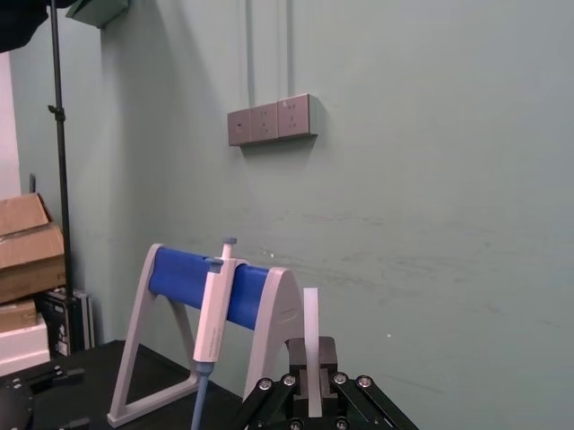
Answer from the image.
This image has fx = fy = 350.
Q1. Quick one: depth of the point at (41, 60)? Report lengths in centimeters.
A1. That's 188.5 cm.

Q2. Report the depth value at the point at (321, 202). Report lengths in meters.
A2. The camera is 0.806 m from the point at (321, 202).

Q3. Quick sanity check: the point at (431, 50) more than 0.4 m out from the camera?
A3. Yes.

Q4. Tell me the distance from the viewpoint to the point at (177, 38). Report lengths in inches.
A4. It's roughly 43.6 in from the lens.

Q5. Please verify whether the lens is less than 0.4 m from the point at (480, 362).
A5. No.

